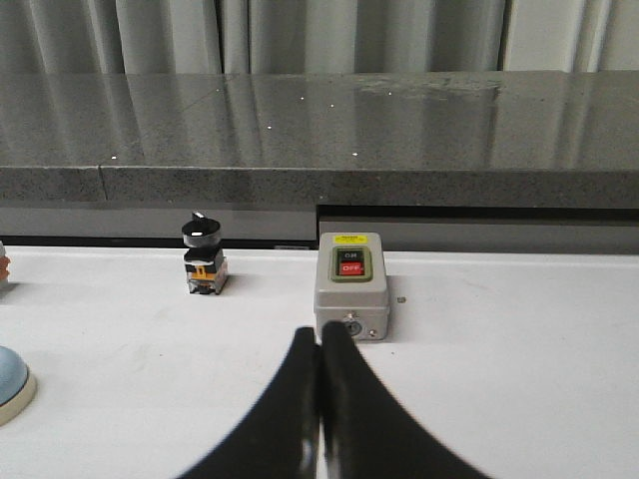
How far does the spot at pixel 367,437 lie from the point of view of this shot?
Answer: about 6.9 centimetres
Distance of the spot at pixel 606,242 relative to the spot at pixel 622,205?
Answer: about 5.2 centimetres
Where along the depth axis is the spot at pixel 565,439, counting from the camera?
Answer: about 31.0 centimetres
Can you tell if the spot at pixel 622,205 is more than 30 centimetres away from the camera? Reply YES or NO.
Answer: YES
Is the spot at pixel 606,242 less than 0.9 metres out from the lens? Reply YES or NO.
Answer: YES
